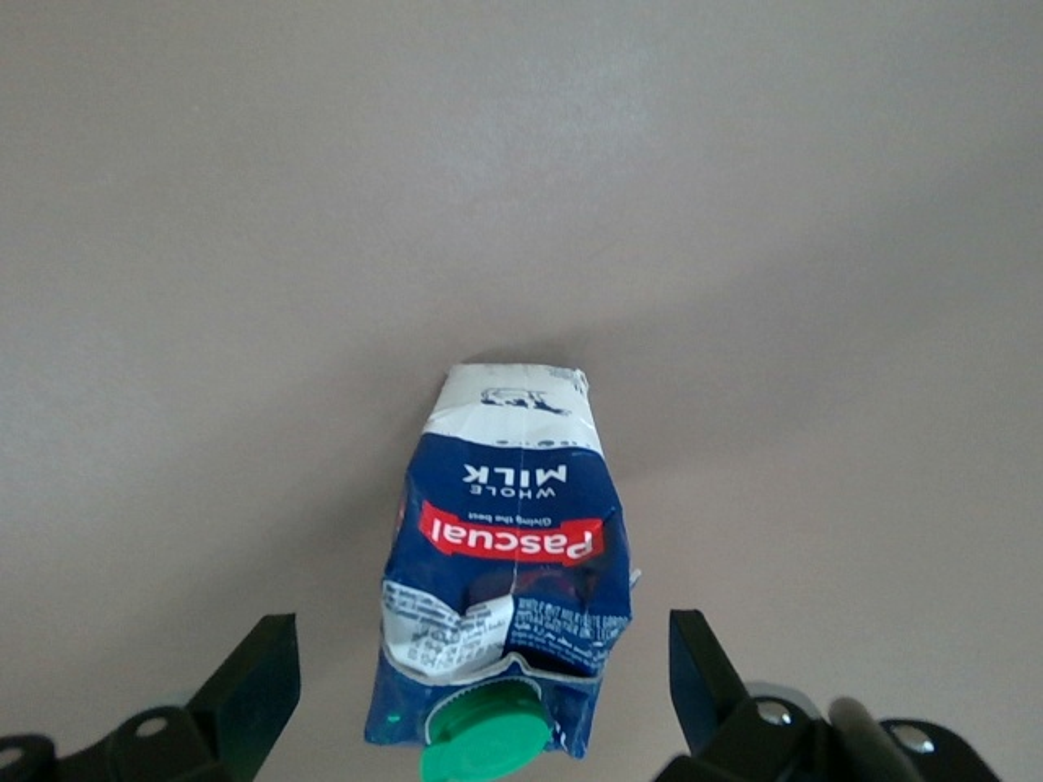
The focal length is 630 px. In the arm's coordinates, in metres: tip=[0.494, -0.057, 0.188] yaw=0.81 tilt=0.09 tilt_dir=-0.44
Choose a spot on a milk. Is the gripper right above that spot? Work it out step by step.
Milk: at (506, 571)
Going straight down, the gripper lands at: (483, 623)
Offset right in the image: about 0.006 m
Offset up in the image: about 0.010 m
Image right, in the arm's axes = (cos(yaw), sin(yaw)) = (cos(0.81), sin(0.81)) = (0.689, 0.724)
Image up, in the arm's axes = (-sin(yaw), cos(yaw)) = (-0.724, 0.689)
Move = offset right * image right + offset up * image up = 0.006 * (0.689, 0.724) + 0.010 * (-0.724, 0.689) = (-0.003, 0.011) m
Target = tip + move = (0.494, -0.057) + (-0.003, 0.011) = (0.491, -0.046) m
Length of the move = sqrt((-0.003)^2 + 0.011^2) = 0.011 m
Lined up (within 0.02 m)? 0.011 < 0.02, so yes
